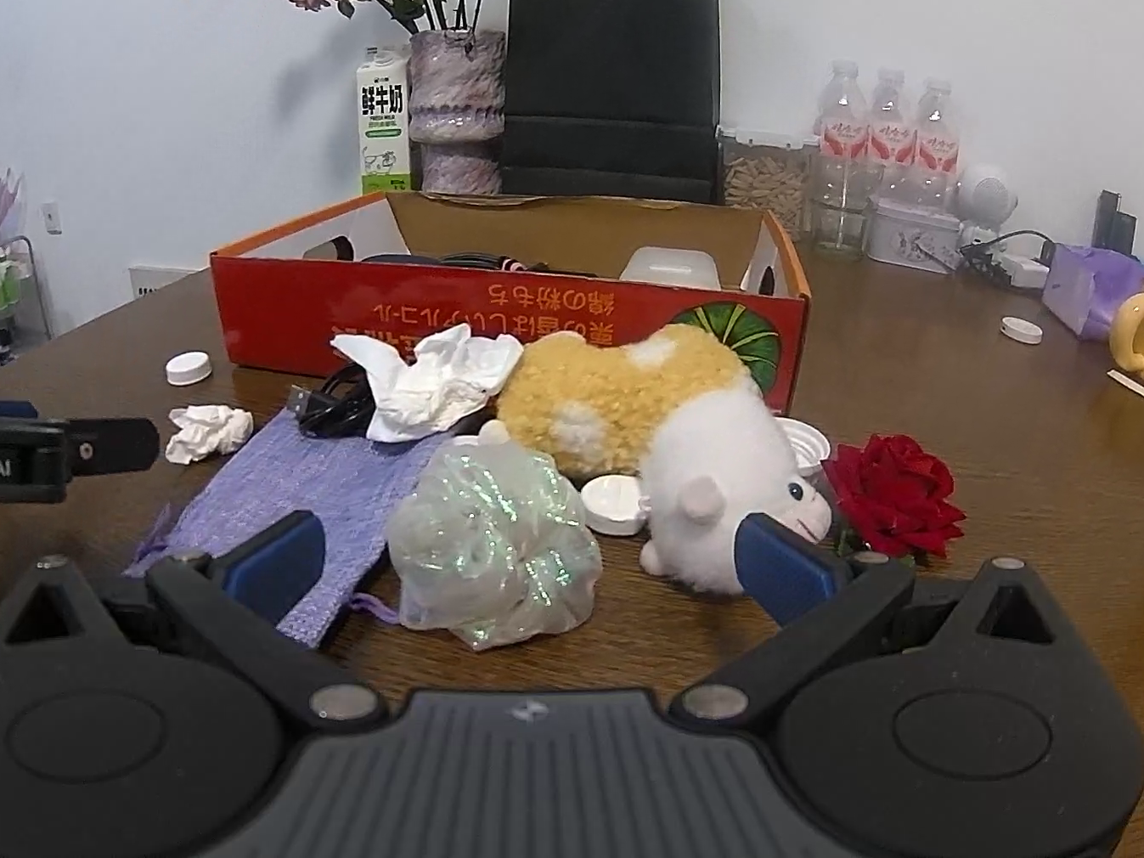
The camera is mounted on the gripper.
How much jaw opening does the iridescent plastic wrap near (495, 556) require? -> 5.7 cm
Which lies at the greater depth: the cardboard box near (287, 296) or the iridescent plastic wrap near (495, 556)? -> the cardboard box
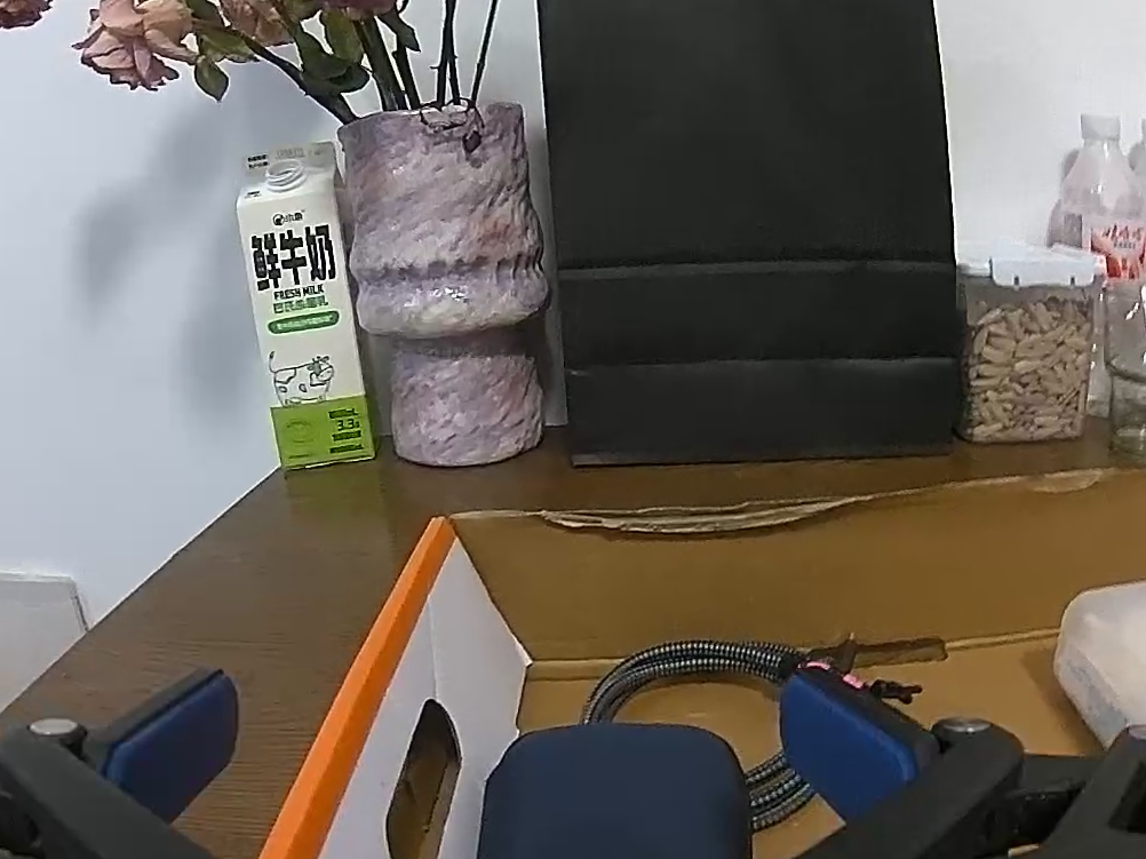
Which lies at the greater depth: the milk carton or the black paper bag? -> the milk carton
